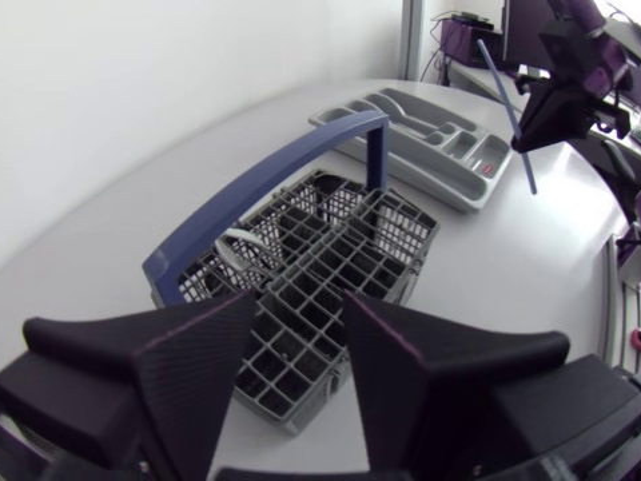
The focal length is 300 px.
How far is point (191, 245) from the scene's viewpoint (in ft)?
0.426

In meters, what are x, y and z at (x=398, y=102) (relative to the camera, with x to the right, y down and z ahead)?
(0.197, -0.339, 0.677)

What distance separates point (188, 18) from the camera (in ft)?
1.561

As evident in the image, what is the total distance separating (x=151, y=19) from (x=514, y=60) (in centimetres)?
129.5

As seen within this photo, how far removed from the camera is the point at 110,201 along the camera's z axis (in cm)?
48.8

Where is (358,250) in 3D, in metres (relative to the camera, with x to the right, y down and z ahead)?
(0.030, 0.008, 0.239)

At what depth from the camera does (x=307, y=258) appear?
235 mm

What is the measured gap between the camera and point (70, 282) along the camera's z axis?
1.165ft

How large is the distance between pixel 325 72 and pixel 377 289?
0.922m

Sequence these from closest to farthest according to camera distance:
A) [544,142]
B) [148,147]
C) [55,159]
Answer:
1. [544,142]
2. [55,159]
3. [148,147]

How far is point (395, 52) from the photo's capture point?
47.66 inches

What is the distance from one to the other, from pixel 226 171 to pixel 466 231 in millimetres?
428

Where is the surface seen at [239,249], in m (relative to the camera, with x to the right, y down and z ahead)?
(-0.068, 0.008, 0.248)

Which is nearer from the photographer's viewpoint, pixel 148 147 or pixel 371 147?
pixel 371 147

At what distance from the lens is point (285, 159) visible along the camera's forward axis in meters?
0.160

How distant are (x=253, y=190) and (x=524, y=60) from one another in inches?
54.54

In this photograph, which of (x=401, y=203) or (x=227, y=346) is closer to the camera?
(x=227, y=346)

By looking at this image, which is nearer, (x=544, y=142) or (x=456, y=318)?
(x=544, y=142)

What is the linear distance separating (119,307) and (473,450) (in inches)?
16.53

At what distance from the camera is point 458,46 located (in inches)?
42.34

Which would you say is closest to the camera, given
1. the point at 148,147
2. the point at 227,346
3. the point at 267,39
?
the point at 227,346

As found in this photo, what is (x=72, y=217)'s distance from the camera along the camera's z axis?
0.458 m

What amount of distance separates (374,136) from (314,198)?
8.7cm
